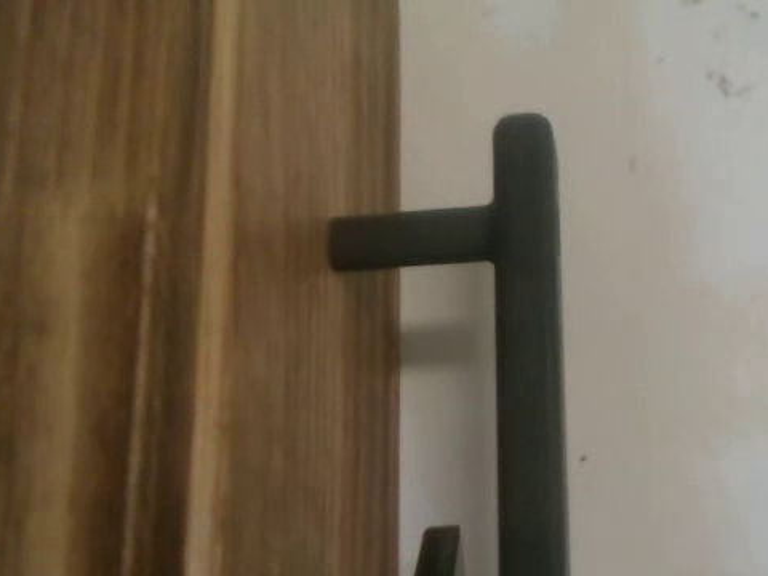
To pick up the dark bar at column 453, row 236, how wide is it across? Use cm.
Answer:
1.3 cm.
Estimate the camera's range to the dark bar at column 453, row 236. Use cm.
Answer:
23.1 cm.
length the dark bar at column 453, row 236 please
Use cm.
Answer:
3.9 cm.
